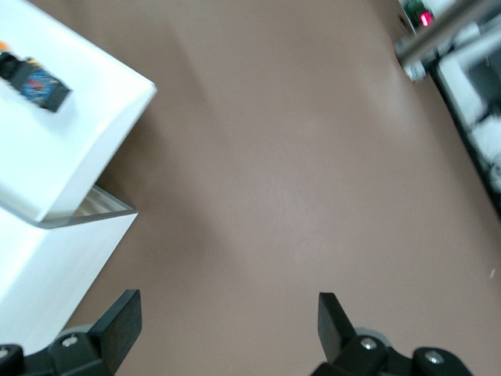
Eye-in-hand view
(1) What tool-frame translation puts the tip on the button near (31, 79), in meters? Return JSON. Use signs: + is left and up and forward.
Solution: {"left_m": 0.215, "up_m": 0.155, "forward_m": 0.167}
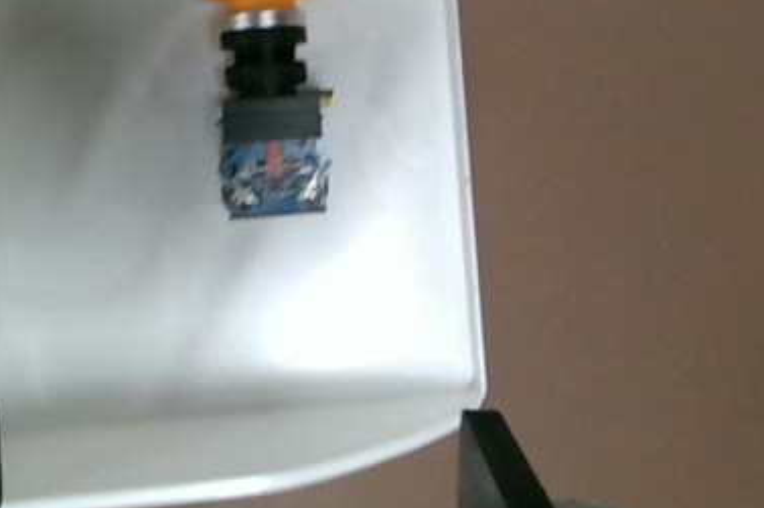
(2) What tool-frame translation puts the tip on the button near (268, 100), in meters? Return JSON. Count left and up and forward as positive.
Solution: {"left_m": -0.005, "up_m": 0.062, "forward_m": 0.102}
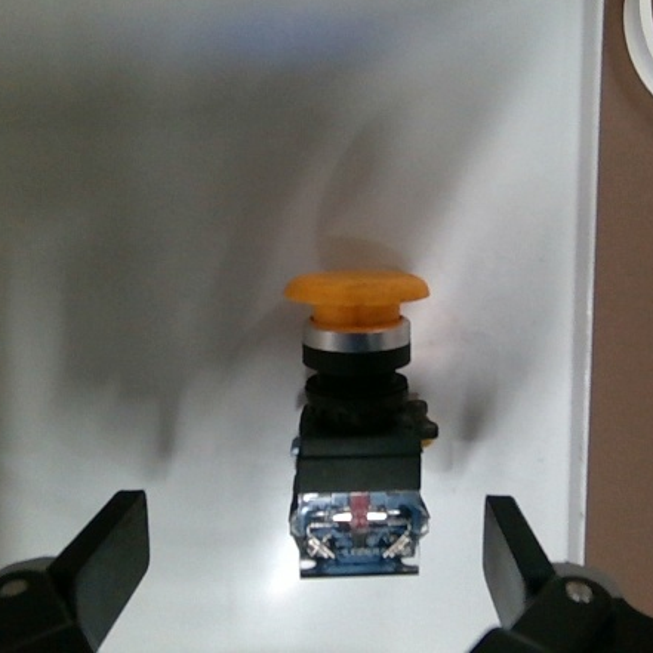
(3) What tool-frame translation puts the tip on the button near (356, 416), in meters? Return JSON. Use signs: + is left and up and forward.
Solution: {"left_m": -0.010, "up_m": 0.031, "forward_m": -0.011}
